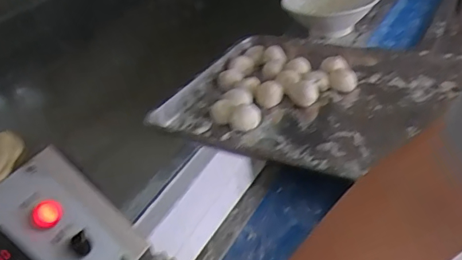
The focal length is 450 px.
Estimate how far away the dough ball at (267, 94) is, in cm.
85.6
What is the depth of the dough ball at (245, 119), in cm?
81.1
